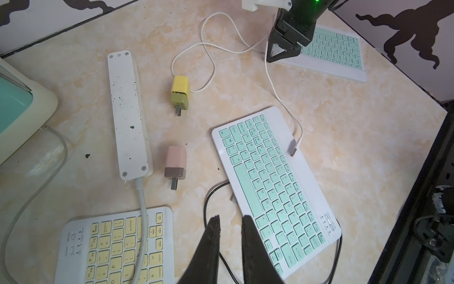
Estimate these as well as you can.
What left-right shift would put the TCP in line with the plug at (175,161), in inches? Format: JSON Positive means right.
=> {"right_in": -3.1}
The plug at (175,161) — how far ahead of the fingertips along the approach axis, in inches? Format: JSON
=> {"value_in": 5.3}
